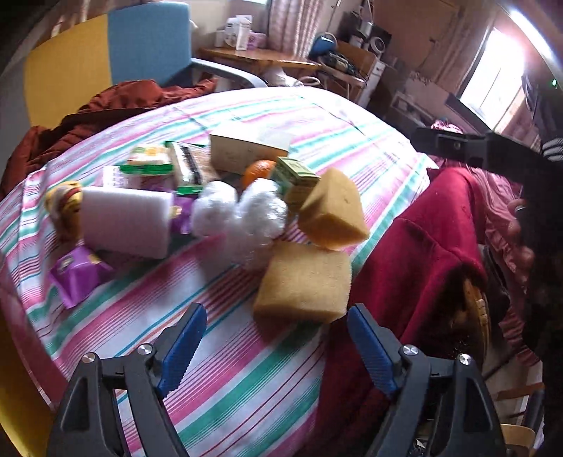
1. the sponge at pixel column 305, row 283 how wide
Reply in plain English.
Measured across, the sponge at pixel column 305, row 283 comes to 6.8 cm.
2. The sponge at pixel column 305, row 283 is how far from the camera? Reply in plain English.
The sponge at pixel column 305, row 283 has a depth from the camera of 15.7 cm.
